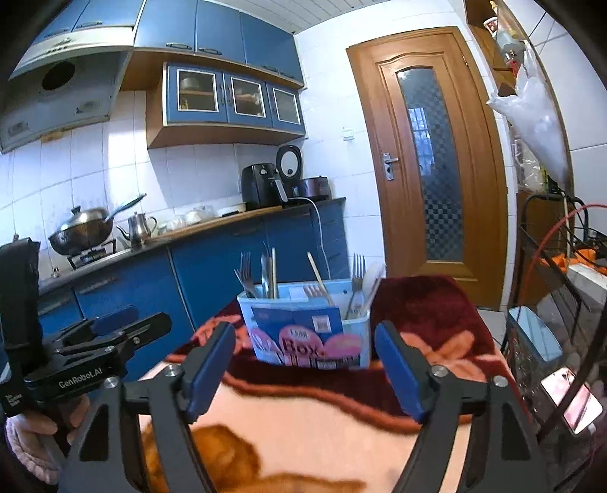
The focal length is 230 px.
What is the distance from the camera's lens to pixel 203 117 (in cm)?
93.4

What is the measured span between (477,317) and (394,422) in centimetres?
26.1

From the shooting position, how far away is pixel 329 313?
272 mm

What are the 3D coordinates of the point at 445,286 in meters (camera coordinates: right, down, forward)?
(0.328, 0.053, 0.466)

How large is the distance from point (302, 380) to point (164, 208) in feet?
4.019

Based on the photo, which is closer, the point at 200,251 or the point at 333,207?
the point at 200,251

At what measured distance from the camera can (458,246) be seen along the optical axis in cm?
122.9

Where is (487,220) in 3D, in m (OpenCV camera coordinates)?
(1.101, -0.254, 1.060)

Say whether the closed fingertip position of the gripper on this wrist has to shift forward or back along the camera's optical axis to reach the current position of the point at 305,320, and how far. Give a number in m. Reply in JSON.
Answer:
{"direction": "forward", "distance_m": 0.153}

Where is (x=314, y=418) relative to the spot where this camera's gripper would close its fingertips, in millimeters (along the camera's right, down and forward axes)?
(11, 144, 98)

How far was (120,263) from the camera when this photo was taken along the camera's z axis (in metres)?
0.569

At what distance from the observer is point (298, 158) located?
1.651 metres

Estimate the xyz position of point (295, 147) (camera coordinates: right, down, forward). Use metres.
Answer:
(-0.064, -0.870, 1.595)

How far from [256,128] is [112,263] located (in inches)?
44.04

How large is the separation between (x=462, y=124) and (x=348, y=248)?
1214mm

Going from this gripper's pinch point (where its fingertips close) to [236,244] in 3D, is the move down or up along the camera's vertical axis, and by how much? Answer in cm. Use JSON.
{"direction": "up", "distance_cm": 11.5}

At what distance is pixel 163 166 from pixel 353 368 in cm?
136.4

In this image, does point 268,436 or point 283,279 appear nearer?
point 268,436

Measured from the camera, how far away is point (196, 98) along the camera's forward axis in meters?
0.884

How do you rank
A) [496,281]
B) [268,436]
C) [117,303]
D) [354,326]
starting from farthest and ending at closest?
[496,281]
[117,303]
[354,326]
[268,436]

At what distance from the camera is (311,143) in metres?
1.615

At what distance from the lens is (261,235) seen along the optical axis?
1055 millimetres

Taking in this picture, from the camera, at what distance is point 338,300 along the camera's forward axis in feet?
1.138

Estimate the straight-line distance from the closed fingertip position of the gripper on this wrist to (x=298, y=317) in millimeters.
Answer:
159

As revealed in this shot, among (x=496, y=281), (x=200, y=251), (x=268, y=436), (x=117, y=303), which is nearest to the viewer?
(x=268, y=436)

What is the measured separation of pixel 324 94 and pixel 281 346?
1761 mm
